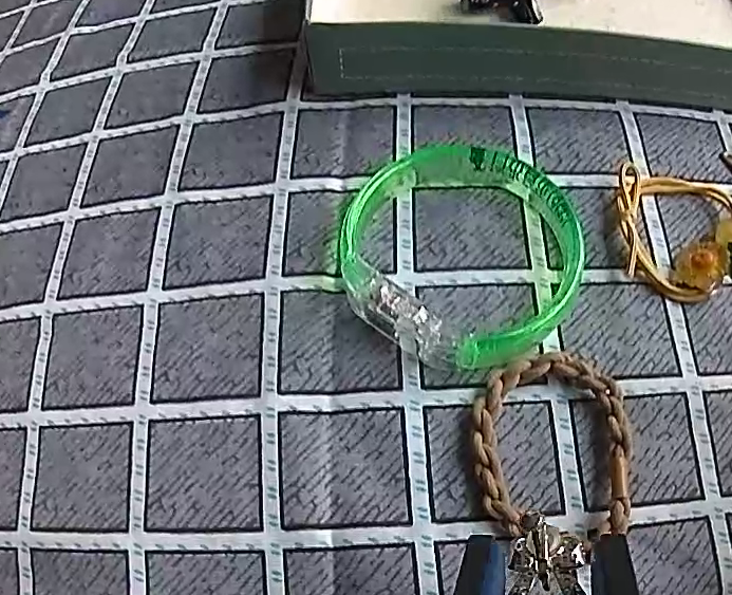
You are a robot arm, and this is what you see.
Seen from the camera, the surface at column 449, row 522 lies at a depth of 6.7in.
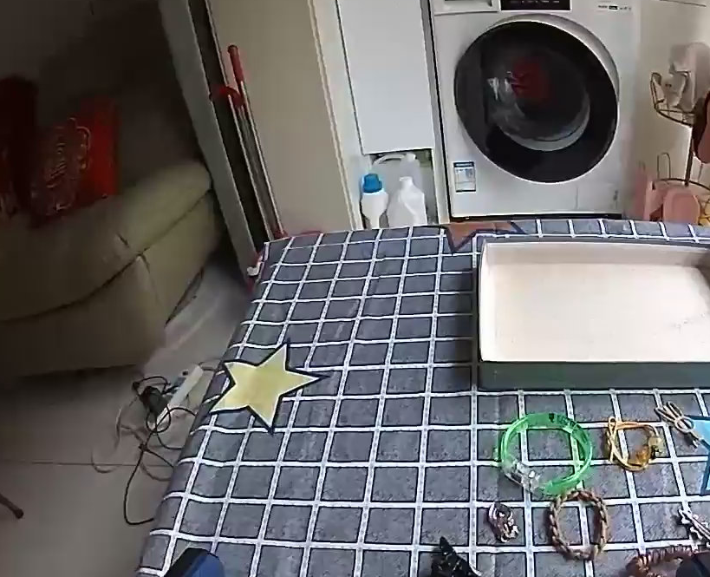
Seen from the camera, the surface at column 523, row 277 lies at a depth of 23.5in.
